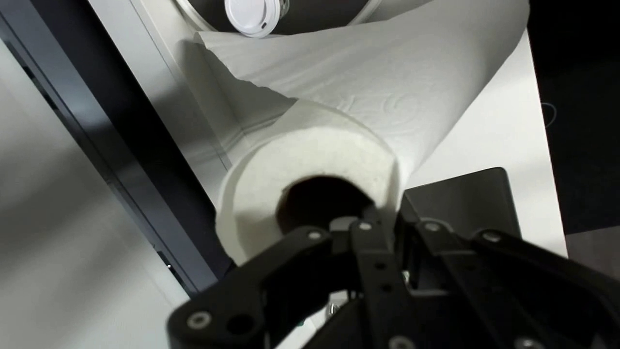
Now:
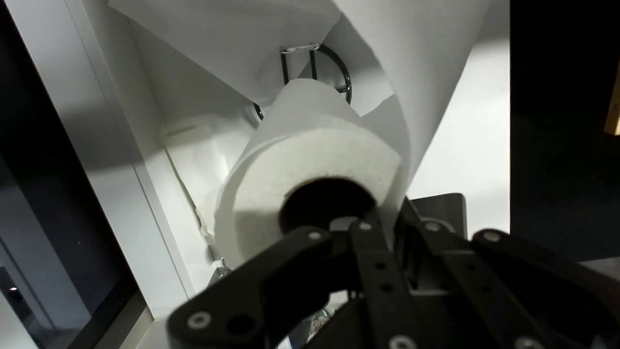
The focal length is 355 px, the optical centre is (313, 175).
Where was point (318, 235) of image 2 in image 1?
on the gripper
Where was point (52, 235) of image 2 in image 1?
[186, 228]
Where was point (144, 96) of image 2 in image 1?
[231, 123]
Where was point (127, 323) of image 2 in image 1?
hidden
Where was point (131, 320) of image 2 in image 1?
hidden
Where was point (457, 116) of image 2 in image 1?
[486, 101]
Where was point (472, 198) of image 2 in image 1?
[514, 170]
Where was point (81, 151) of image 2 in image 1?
[196, 170]
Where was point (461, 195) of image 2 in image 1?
[502, 168]
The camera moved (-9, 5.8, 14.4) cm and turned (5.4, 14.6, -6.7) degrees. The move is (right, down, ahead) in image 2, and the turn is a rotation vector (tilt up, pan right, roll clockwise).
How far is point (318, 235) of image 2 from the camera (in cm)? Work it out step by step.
Match in image 1: it moves with the camera, so can't triangulate
Depth by eye ≈ 11.9 cm
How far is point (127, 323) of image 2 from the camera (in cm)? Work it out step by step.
Match in image 1: hidden, so can't triangulate
Depth by eye ≈ 62.6 cm
